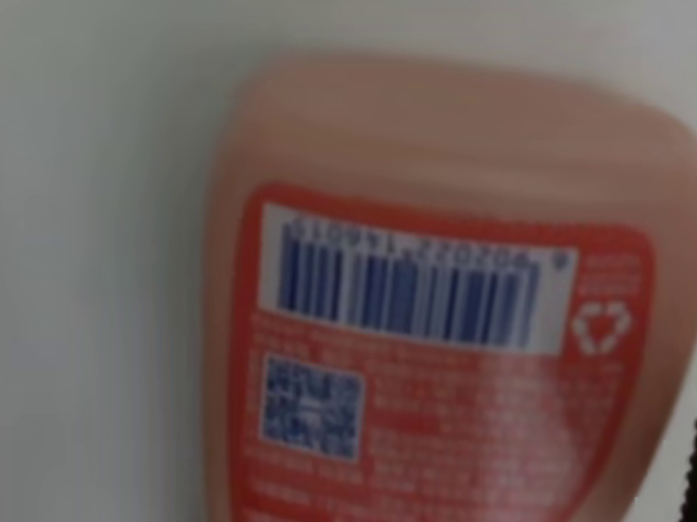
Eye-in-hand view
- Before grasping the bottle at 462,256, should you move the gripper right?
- yep
